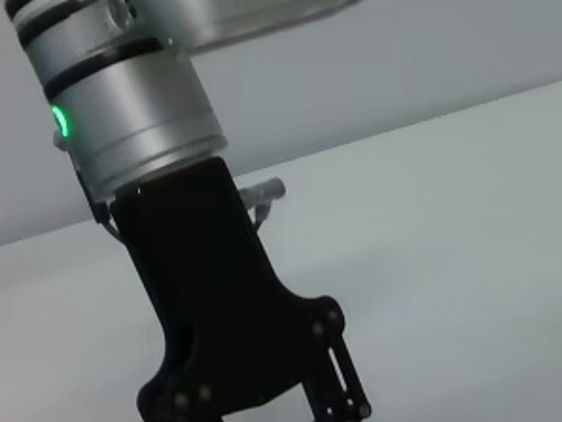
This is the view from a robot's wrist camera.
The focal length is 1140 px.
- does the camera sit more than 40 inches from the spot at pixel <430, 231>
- nope
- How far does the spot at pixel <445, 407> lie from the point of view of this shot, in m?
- About 0.549 metres.
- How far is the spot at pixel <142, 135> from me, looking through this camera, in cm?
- I'd say 42.4 centimetres.
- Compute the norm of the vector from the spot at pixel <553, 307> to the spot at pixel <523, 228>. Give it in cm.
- Approximately 10.3 centimetres.
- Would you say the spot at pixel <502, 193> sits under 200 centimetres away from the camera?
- yep
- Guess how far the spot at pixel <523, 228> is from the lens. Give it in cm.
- About 70.3 centimetres.
